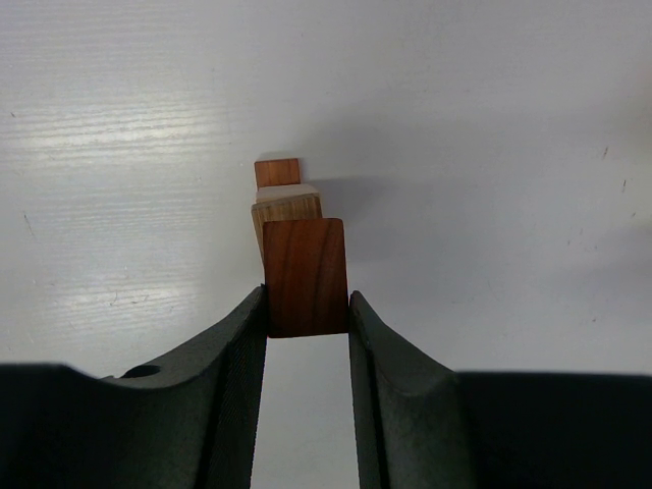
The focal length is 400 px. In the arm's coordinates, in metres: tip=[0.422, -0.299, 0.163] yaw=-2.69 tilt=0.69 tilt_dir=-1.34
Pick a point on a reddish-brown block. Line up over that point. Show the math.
Reddish-brown block: pixel (304, 262)
Where the gripper would land: (307, 290)
Error right in the picture ≈ -0.001 m
Error up in the picture ≈ 0.010 m
Picture right, in the arm's axes = (cos(yaw), sin(yaw)) = (cos(-2.69), sin(-2.69)) = (-0.900, -0.436)
Picture up, in the arm's axes = (-sin(yaw), cos(yaw)) = (0.436, -0.900)
Move = error right × picture right + error up × picture up = -0.001 × (-0.900, -0.436) + 0.010 × (0.436, -0.900) = (0.005, -0.009) m
New position = tip + move = (0.422, -0.299) + (0.005, -0.009) = (0.427, -0.308) m
Length of the move = √(0.005² + (-0.009)²) = 0.010 m
Lined up to begin with (within 0.02 m)? 0.010 < 0.02, so yes
